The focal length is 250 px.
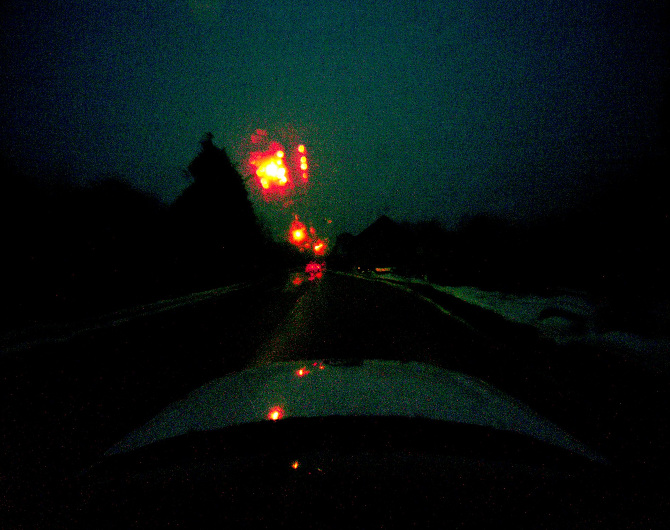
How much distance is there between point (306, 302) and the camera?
10204 millimetres

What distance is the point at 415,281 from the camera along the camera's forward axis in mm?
20034

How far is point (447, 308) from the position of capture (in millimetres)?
8034

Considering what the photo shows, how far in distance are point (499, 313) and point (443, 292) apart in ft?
18.4

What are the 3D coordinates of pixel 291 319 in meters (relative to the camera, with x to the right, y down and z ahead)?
(-1.37, 1.57, 7.13)

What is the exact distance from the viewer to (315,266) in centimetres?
4838

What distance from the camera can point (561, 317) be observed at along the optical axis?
6308 mm

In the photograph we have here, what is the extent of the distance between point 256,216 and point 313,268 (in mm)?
27527

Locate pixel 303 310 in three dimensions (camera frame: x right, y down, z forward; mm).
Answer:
(-1240, 1582, 8579)

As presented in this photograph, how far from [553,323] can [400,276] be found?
72.7 feet

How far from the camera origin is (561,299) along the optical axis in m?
9.73

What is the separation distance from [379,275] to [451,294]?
18.1m

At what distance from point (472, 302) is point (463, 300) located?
0.46 m

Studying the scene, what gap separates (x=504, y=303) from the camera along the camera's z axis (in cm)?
861

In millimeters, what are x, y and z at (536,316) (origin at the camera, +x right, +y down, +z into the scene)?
(5132, 1349, 6526)

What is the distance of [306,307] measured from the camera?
9.13 meters

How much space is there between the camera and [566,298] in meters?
9.91

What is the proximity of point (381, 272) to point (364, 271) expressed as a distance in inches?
189
